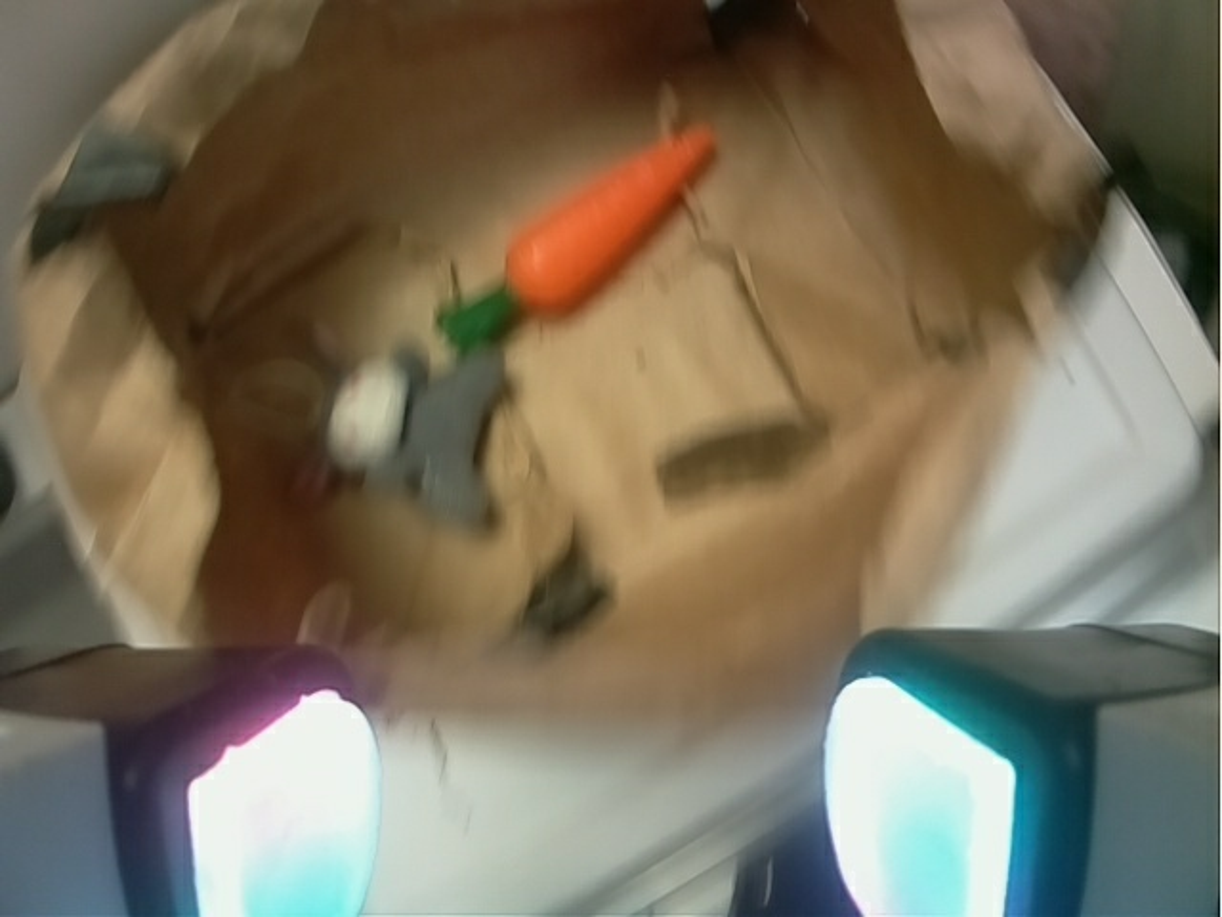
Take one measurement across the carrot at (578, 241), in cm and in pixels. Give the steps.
Physical size ≈ 12.7 cm
Edge pixels: (460, 350), (705, 126)
Apparent size = √((705 − 460)² + (350 − 126)²) = 332 px
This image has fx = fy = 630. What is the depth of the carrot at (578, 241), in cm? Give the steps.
Distance from the camera = focal length × physical size / apparent size = 630 × 12.7 / 332 = 24.1 cm
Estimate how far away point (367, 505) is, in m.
0.232
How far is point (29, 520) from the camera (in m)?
0.241
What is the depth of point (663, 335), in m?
0.240
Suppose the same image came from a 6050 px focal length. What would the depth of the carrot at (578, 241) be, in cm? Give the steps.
Distance from the camera = focal length × physical size / apparent size = 6050 × 12.7 / 332 = 231.4 cm
